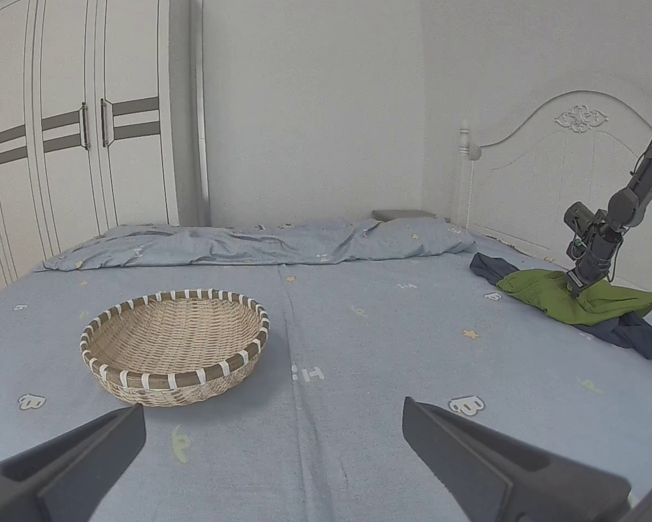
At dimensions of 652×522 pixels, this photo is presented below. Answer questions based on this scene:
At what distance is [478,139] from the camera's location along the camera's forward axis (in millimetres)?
1378

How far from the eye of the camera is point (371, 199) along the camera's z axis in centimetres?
201.7

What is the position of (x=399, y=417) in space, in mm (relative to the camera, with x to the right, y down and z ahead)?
(97, 193, 329)

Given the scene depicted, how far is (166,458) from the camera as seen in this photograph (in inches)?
9.17

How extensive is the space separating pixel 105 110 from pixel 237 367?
1446mm

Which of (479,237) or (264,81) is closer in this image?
(479,237)

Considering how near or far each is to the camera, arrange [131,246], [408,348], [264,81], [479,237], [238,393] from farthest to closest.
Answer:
[264,81] > [479,237] > [131,246] > [408,348] > [238,393]

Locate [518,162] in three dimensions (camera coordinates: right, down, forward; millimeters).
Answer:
(875, -432, 1147)

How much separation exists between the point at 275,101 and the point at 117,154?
102.9cm

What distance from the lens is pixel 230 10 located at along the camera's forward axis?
1.41m

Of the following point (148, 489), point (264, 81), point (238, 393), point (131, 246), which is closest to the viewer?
point (148, 489)

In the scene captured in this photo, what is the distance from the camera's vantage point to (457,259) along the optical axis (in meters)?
1.00

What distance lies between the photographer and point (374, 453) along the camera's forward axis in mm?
278

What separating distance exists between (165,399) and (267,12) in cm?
215.3

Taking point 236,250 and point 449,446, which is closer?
point 449,446

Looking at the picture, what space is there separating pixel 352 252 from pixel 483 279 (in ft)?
1.34

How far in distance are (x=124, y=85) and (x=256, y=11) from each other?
3.420ft

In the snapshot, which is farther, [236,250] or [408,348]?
[236,250]

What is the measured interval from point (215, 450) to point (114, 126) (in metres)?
1.46

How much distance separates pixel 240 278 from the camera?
744 mm

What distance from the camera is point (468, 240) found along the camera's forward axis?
1.07 m

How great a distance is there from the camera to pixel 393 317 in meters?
0.58

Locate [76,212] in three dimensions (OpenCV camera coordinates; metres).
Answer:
(-1.260, -0.262, 1.102)
